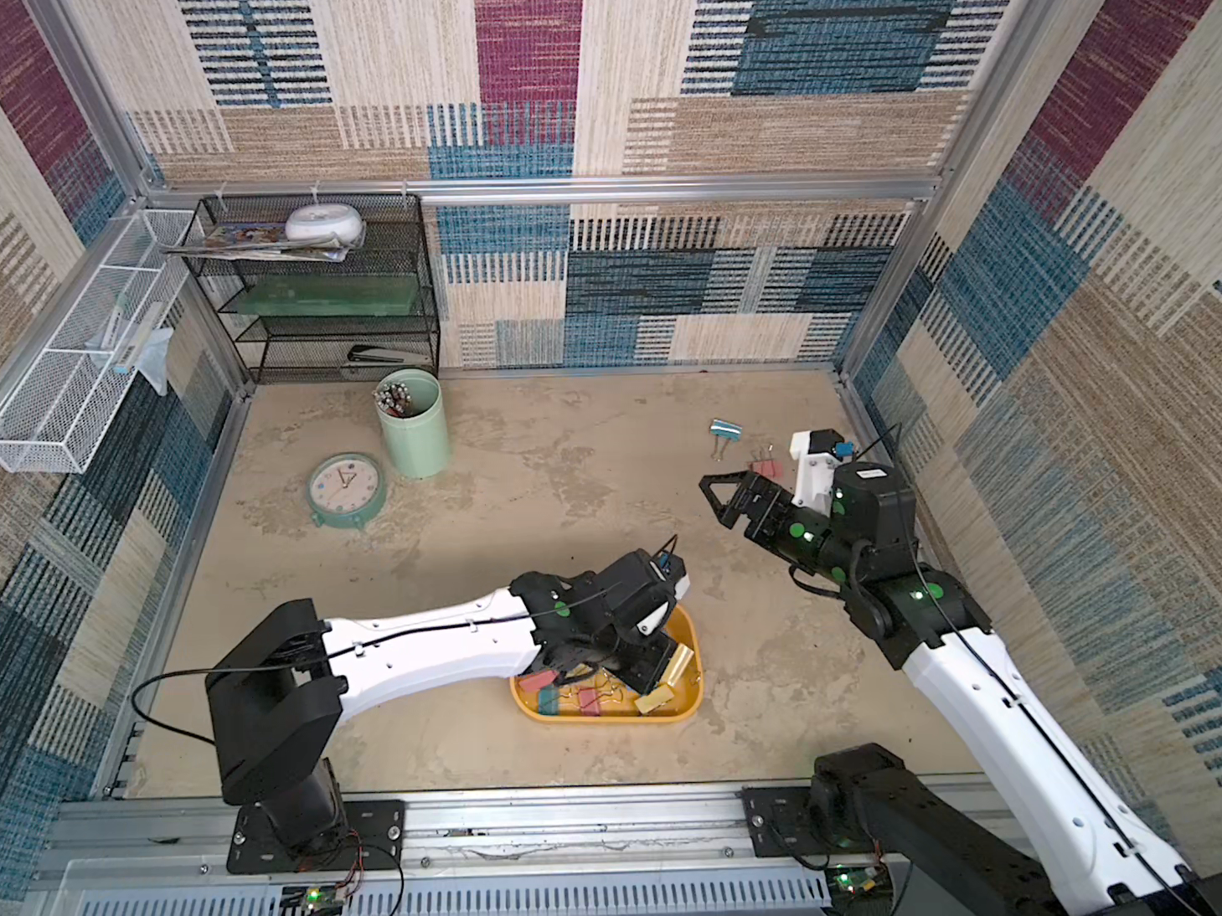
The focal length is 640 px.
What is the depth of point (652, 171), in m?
0.958
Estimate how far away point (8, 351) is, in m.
0.710
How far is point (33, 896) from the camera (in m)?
0.723
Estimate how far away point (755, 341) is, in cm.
123.3
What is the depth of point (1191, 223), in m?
0.619
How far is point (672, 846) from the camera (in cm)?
74.2
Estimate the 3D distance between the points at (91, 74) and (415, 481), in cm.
70.2
